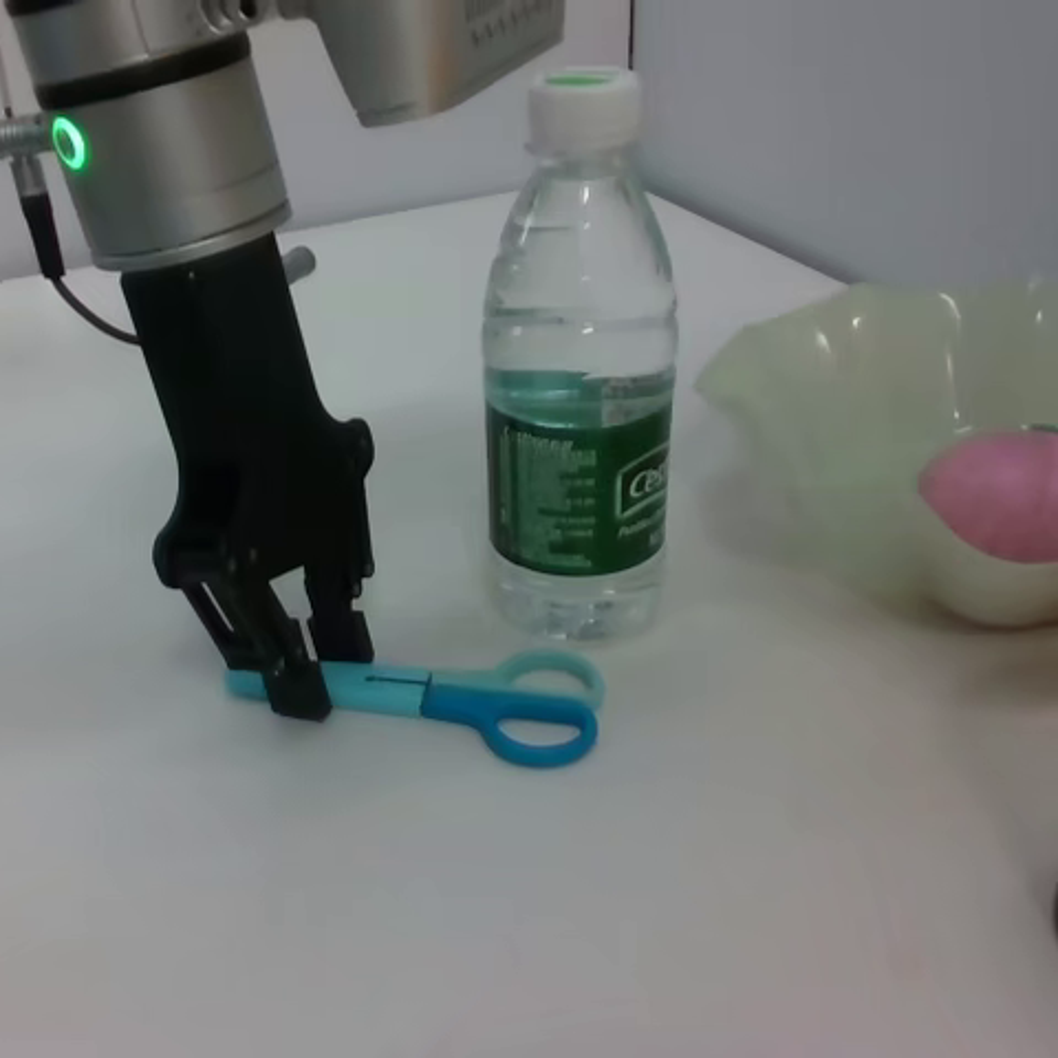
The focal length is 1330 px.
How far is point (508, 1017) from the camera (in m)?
0.320
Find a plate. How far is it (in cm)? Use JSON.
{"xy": [882, 422], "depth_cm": 54.4}
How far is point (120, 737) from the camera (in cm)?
42.2
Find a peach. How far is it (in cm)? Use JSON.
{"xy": [997, 492], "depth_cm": 41.5}
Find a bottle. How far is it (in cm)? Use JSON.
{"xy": [578, 375], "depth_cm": 40.4}
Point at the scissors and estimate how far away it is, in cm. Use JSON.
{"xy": [474, 706], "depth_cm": 41.8}
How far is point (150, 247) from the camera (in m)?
0.328
